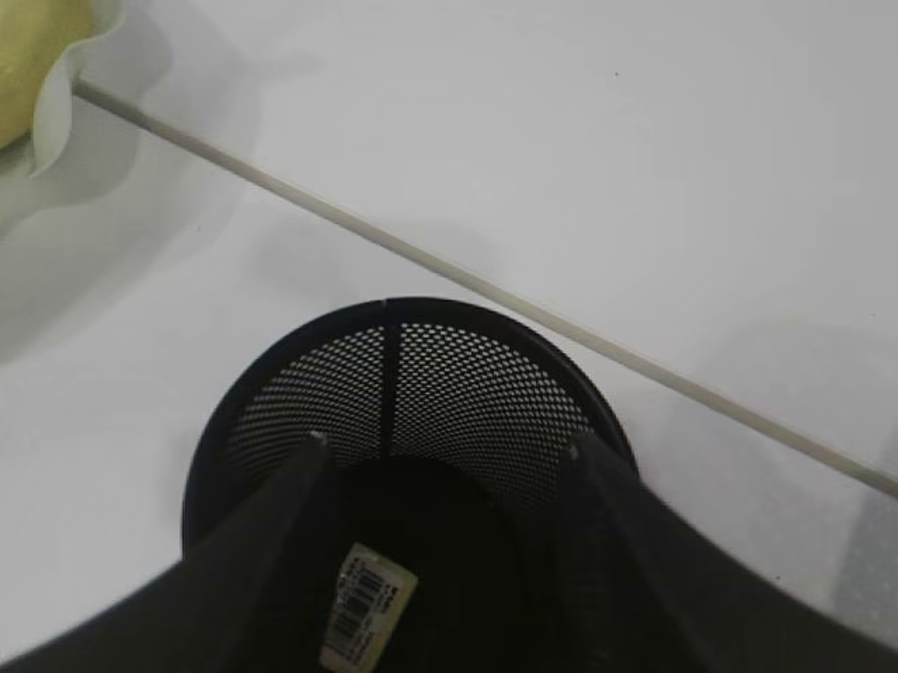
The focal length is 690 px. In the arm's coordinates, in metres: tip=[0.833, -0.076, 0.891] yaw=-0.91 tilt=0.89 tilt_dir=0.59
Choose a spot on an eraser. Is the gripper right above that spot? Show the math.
Eraser: pixel (362, 623)
Spot straight below the gripper: (413, 541)
Error right in the image ≈ -0.015 m
Error up in the image ≈ -0.023 m
Image right, in the arm's axes = (cos(yaw), sin(yaw)) = (cos(-0.91), sin(-0.91)) = (0.614, -0.790)
Image up, in the arm's axes = (-sin(yaw), cos(yaw)) = (0.790, 0.614)
Move = error right × image right + error up × image up = -0.015 × (0.614, -0.790) + (-0.023) × (0.790, 0.614) = (-0.027, -0.002) m
Target = tip + move = (0.833, -0.076) + (-0.027, -0.002) = (0.806, -0.078) m
Length of the move = √((-0.027)² + (-0.002)²) = 0.027 m
Lined up (within 0.02 m)? 0.027 ≥ 0.02, so no
